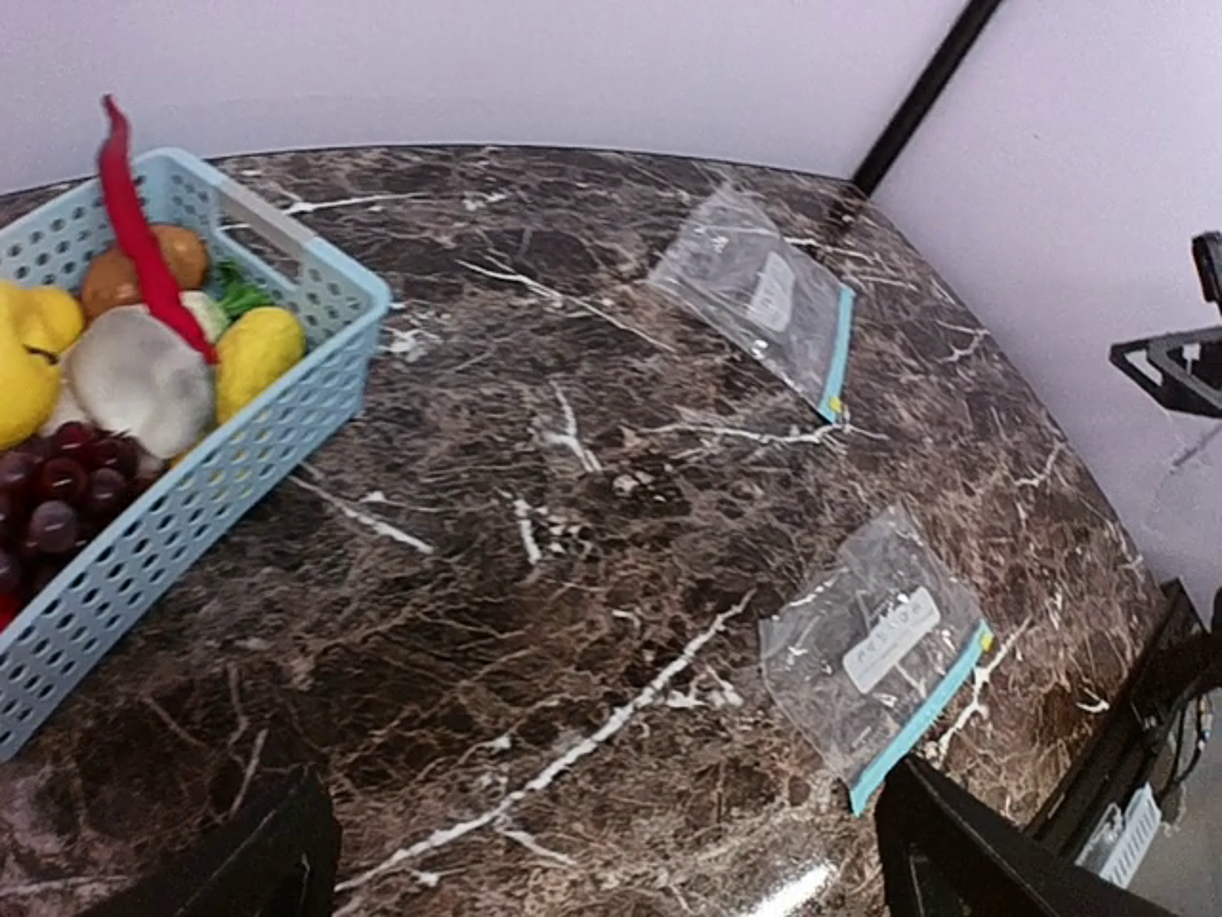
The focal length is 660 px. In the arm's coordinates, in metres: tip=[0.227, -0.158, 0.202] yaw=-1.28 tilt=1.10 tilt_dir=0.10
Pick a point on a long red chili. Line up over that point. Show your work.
Long red chili: at (159, 287)
Going straight down, the gripper lands at: (450, 851)
Gap right in the picture ≈ -0.183 m
Gap up in the picture ≈ 0.214 m
Picture right, in the arm's axes = (cos(yaw), sin(yaw)) = (cos(-1.28), sin(-1.28)) = (0.287, -0.958)
Picture up, in the arm's axes = (-sin(yaw), cos(yaw)) = (0.958, 0.287)
Move = gap right * picture right + gap up * picture up = -0.183 * (0.287, -0.958) + 0.214 * (0.958, 0.287) = (0.152, 0.237) m
Target = tip + move = (0.227, -0.158) + (0.152, 0.237) = (0.379, 0.079) m
Distance to move = sqrt(0.152^2 + 0.237^2) = 0.282 m
Lined up before the move (within 0.02 m)? 0.282 >= 0.02, so no
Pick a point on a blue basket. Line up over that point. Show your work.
Blue basket: at (134, 562)
Going straight down, the gripper lands at: (450, 851)
Gap right in the picture ≈ -0.147 m
Gap up in the picture ≈ 0.086 m
Picture right, in the arm's axes = (cos(yaw), sin(yaw)) = (cos(-1.28), sin(-1.28)) = (0.287, -0.958)
Picture up, in the arm's axes = (-sin(yaw), cos(yaw)) = (0.958, 0.287)
Move = gap right * picture right + gap up * picture up = -0.147 * (0.287, -0.958) + 0.086 * (0.958, 0.287) = (0.040, 0.166) m
Target = tip + move = (0.227, -0.158) + (0.040, 0.166) = (0.267, 0.008) m
Distance to move = sqrt(0.040^2 + 0.166^2) = 0.171 m
Lined up before the move (within 0.02 m)? 0.171 >= 0.02, so no
